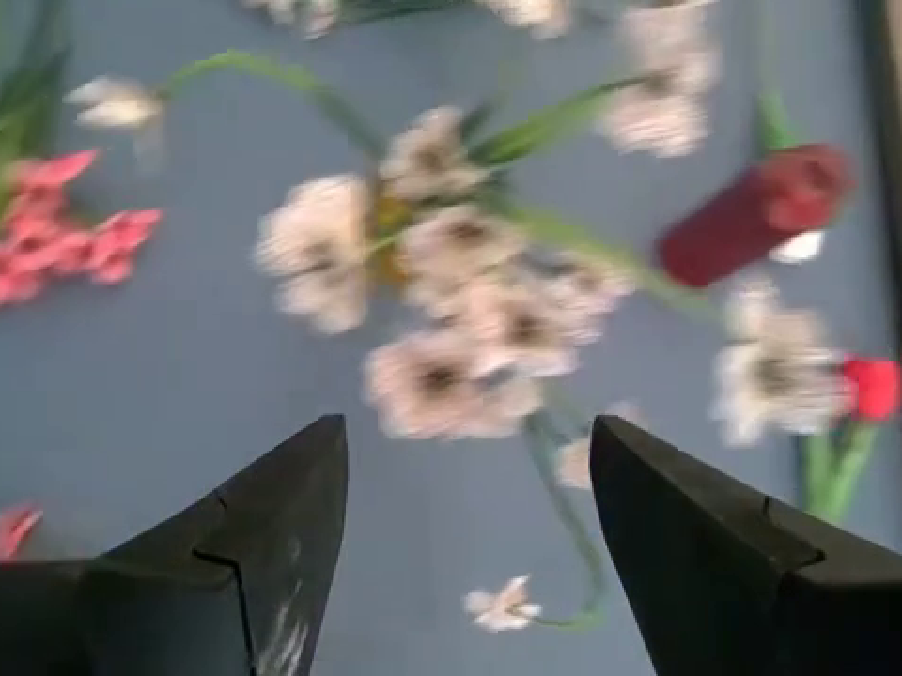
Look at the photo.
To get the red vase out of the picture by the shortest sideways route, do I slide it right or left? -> right
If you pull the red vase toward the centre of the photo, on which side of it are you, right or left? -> left
